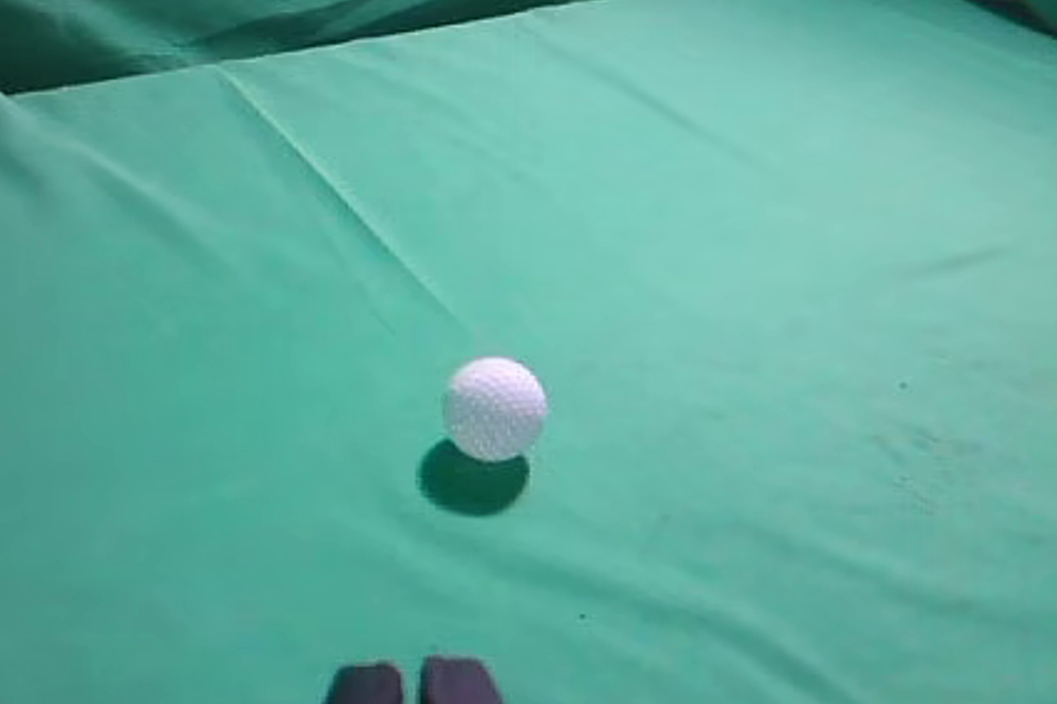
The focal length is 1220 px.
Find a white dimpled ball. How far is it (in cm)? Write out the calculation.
Pixel: (498, 406)
Edge pixels: (496, 359), (496, 461)
Span in the image = 461 - 359 = 102 px
Physical span: about 3.8 cm
Distance from the camera = focal length * physical span / span in the image = 1220 * 3.8 / 102 = 45.5 cm
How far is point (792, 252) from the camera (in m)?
0.595
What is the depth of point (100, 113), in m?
0.677
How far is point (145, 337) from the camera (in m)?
0.523
